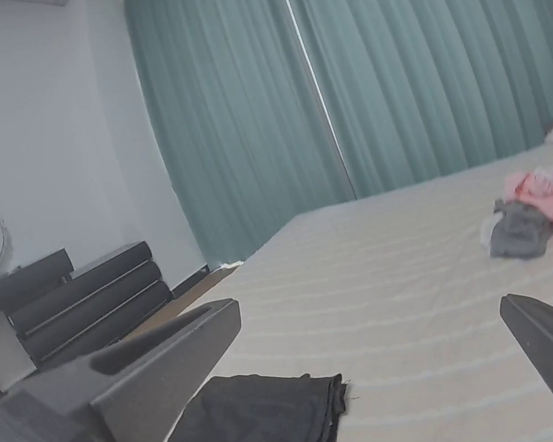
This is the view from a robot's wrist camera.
I need to know: is the point at (387, 105) over 110 cm from the camera?
Answer:
Yes
Guess how far the point at (547, 129) is from the lens.
Answer:
116.6 cm
The point at (467, 278) is how far from the camera?
Answer:
55.4 cm
Report the depth value at the point at (243, 8).
Answer:
180.1 cm
